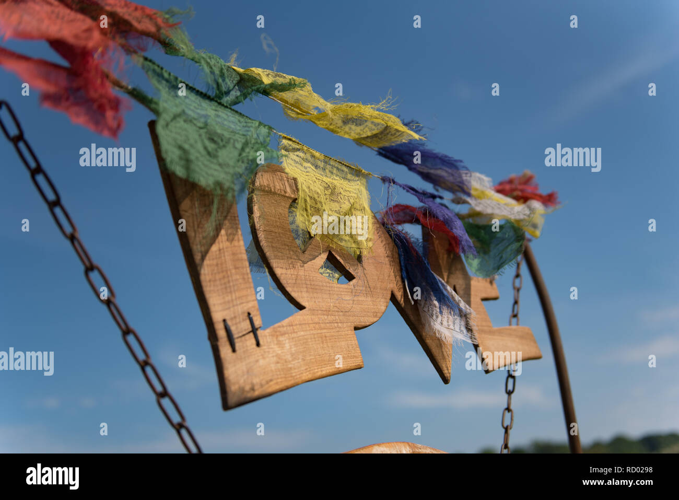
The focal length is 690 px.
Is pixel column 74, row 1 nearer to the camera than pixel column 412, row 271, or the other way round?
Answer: Pixel column 74, row 1
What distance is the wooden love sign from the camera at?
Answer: Roughly 32.8 inches
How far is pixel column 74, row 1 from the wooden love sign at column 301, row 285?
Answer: Roughly 15.3 inches
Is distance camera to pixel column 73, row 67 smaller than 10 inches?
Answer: No
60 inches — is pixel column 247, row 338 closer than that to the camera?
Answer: Yes
